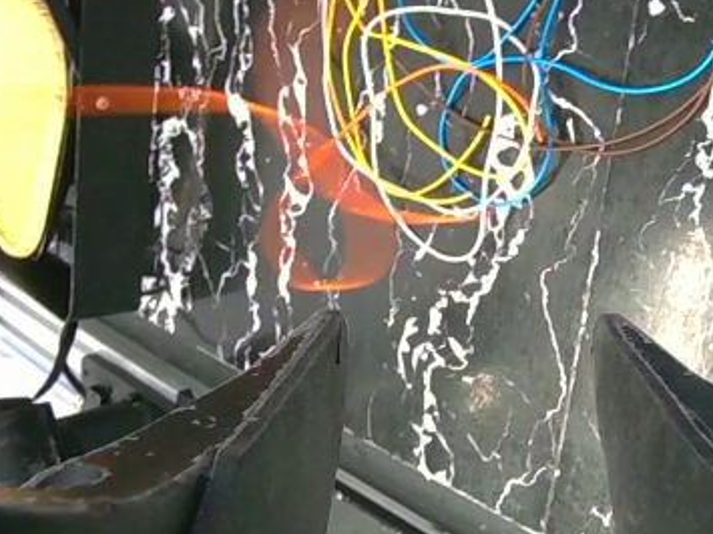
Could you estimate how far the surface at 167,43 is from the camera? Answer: ~0.566 meters
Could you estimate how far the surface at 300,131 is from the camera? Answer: ~0.477 meters
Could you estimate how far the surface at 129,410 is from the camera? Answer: ~0.600 meters
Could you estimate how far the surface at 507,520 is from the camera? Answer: ~0.402 meters
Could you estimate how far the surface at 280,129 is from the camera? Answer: ~0.491 meters
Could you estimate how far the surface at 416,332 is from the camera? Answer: ~0.429 meters
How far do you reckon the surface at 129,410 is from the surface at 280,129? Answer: ~0.244 meters
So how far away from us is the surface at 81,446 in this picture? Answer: ~0.577 meters
